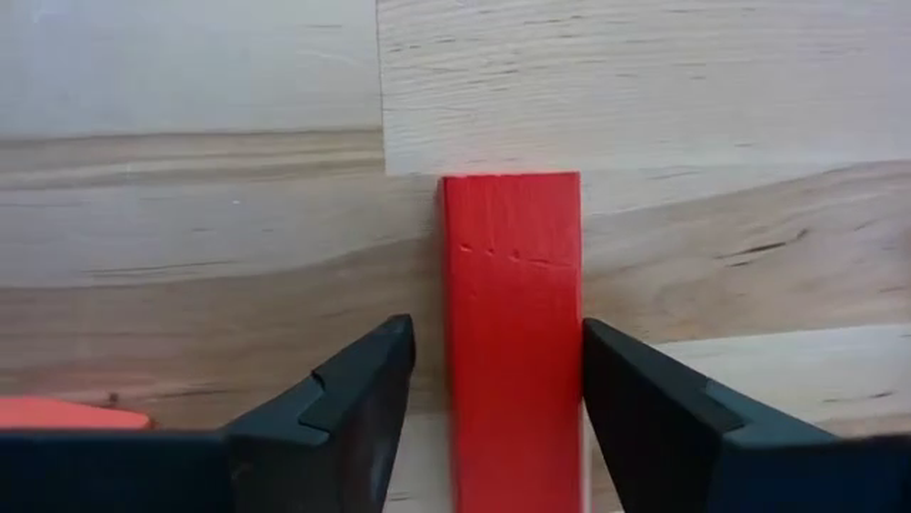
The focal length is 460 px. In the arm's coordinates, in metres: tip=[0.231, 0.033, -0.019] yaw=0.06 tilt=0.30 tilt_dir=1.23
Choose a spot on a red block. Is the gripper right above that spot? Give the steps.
Red block: at (514, 232)
Where the gripper would land: (501, 341)
Offset right in the picture: about 0.000 m
Offset up in the picture: about 0.026 m
Picture right, in the arm's axes = (cos(yaw), sin(yaw)) = (cos(0.06), sin(0.06)) = (0.998, 0.060)
Picture up, in the arm's axes = (-sin(yaw), cos(yaw)) = (-0.060, 0.998)
Move = offset right * picture right + offset up * picture up = 0.000 * (0.998, 0.060) + 0.026 * (-0.060, 0.998) = (-0.002, 0.026) m
Target = tip + move = (0.231, 0.033) + (-0.002, 0.026) = (0.229, 0.059) m
Distance to move = sqrt((-0.002)^2 + 0.026^2) = 0.026 m
Lined up (within 0.02 m)? 0.026 >= 0.02, so no
